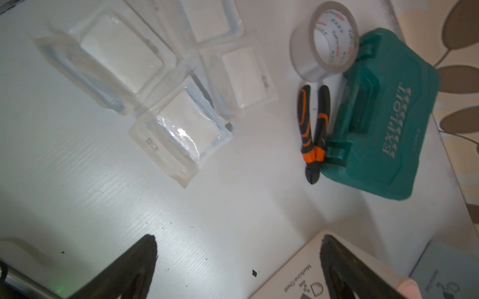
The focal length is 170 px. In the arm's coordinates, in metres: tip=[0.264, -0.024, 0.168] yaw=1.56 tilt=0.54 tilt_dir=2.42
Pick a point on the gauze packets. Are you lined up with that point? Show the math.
Gauze packets: at (186, 127)
Where the gripper would land: (199, 179)
Gap right in the picture ≈ -0.016 m
Gap up in the picture ≈ 0.070 m
Picture right, in the arm's axes = (cos(yaw), sin(yaw)) = (cos(1.56), sin(1.56)) = (0.011, 1.000)
Picture up, in the arm's axes = (-sin(yaw), cos(yaw)) = (-1.000, 0.011)
Move = gap right × picture right + gap up × picture up = -0.016 × (0.011, 1.000) + 0.070 × (-1.000, 0.011) = (-0.070, -0.015) m
New position = tip + move = (0.264, -0.024) + (-0.070, -0.015) = (0.194, -0.039) m
Length of the move = √((-0.070)² + (-0.015)²) = 0.072 m
Lined up (within 0.02 m)? 0.072 ≥ 0.02, so no
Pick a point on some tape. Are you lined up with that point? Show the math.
Tape: at (325, 38)
Where the gripper would land: (199, 179)
Gap right in the picture ≈ 0.220 m
Gap up in the picture ≈ 0.217 m
Picture right, in the arm's axes = (cos(yaw), sin(yaw)) = (cos(1.56), sin(1.56)) = (0.011, 1.000)
Picture up, in the arm's axes = (-sin(yaw), cos(yaw)) = (-1.000, 0.011)
Move = gap right × picture right + gap up × picture up = 0.220 × (0.011, 1.000) + 0.217 × (-1.000, 0.011) = (-0.215, 0.222) m
New position = tip + move = (0.264, -0.024) + (-0.215, 0.222) = (0.049, 0.198) m
Length of the move = √((-0.215)² + 0.222²) = 0.309 m
Lined up (within 0.02 m)? 0.309 ≥ 0.02, so no
